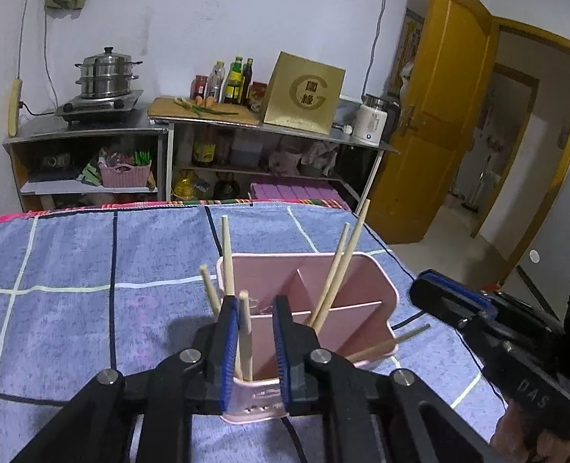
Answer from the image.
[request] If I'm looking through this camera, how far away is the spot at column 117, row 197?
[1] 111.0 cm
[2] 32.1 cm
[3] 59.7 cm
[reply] [1]
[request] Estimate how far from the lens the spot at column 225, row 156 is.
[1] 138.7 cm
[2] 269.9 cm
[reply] [1]
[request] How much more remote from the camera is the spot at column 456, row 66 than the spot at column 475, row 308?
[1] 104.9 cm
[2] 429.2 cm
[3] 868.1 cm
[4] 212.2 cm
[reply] [1]
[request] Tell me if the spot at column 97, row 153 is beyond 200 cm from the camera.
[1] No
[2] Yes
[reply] [1]
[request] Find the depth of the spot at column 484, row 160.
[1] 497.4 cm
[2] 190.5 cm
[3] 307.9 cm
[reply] [3]
